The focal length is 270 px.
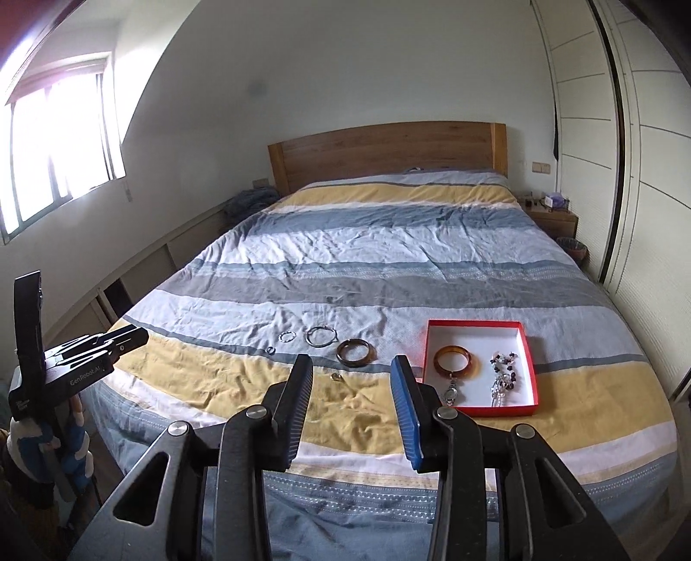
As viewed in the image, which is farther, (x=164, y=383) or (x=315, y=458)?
(x=164, y=383)

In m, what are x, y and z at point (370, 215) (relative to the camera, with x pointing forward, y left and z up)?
(1.308, -0.095, 0.401)

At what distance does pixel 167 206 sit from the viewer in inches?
58.15

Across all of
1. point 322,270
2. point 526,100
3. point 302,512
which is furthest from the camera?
point 526,100

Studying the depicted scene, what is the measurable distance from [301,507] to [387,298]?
52.2cm

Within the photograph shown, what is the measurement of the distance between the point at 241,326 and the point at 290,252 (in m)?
0.467

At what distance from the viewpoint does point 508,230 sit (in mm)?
981

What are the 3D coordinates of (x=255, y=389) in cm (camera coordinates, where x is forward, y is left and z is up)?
(48.8, 19.5, -19.1)

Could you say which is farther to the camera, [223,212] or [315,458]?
[223,212]

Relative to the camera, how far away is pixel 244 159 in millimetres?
2034

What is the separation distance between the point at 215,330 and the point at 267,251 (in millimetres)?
524

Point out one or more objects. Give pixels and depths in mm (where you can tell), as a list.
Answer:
- beaded chain [502,376]
- red box [531,370]: 380 mm
- amber bangle [456,360]

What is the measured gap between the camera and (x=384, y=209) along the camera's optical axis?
135.5cm

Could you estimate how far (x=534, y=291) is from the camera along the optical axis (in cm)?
60.5

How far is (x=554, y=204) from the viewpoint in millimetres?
1434

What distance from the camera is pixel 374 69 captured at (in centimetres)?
143.1

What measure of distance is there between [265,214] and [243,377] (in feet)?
4.458

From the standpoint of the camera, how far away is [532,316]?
0.525 metres
